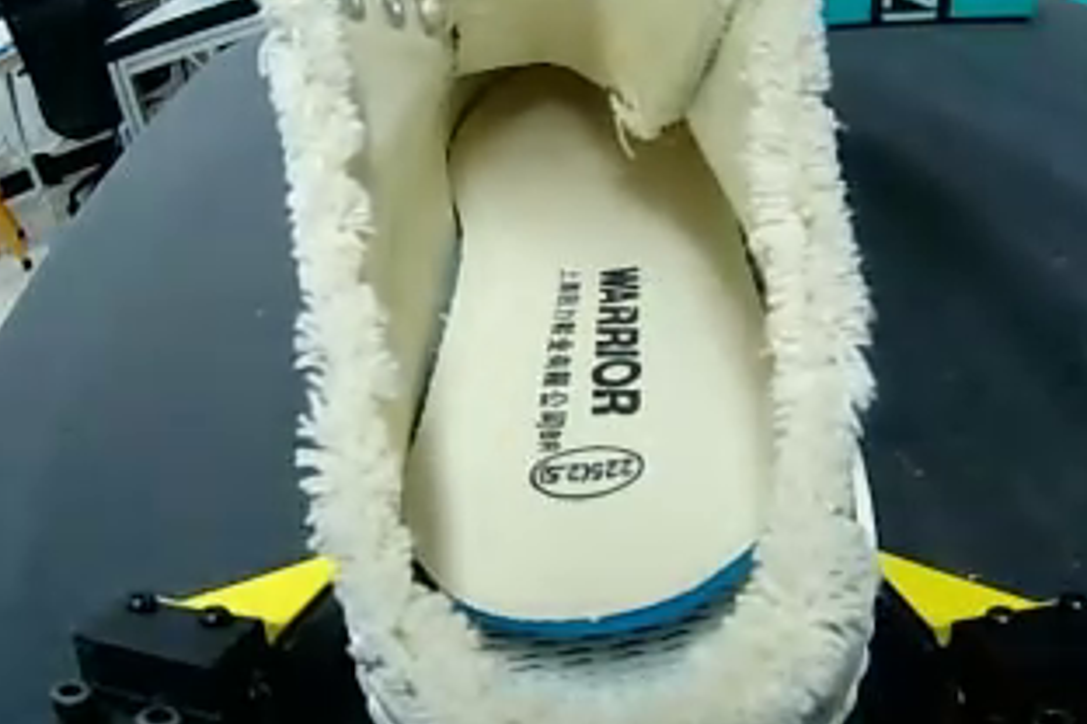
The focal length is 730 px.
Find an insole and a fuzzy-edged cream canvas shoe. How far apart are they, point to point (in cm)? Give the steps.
Insole: pixel (587, 485), depth: about 9.9 cm
Fuzzy-edged cream canvas shoe: pixel (614, 683), depth: about 6.7 cm
Offset in the image plane: about 1.3 cm
Depth offset = 9.9 - 6.7 = 3.2 cm
Straight-line distance = sqrt(offset in the image plane^2 + depth offset^2) = sqrt(1.3^2 + 3.2^2) = 3.5 cm
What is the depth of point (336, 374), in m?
0.087
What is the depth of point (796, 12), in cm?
10.8
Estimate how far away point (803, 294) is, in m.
0.088
